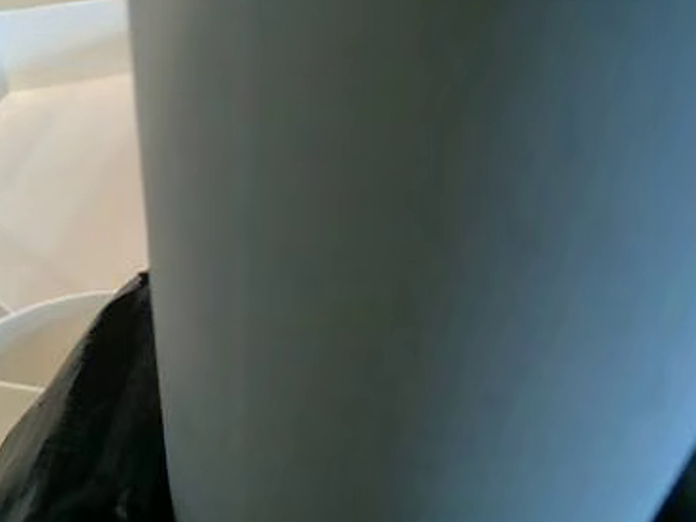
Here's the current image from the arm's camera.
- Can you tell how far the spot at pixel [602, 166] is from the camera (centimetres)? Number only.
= 4.8
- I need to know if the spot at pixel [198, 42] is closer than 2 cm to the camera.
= no
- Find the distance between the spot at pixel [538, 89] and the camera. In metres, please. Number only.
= 0.045
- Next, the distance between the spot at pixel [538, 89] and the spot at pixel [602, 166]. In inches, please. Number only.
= 0.3
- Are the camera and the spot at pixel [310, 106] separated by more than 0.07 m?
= no
